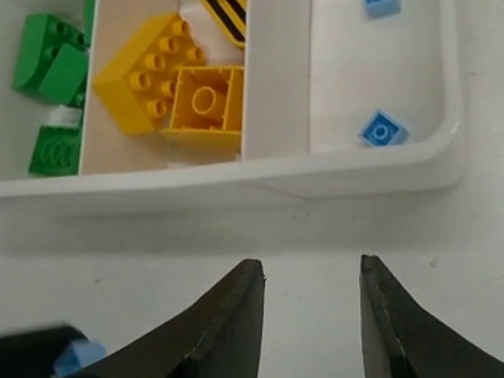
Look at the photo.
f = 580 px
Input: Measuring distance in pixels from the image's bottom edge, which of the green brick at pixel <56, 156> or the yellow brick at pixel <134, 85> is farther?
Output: the yellow brick
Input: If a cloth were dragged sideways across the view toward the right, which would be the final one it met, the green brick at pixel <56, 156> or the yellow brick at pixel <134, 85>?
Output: the yellow brick
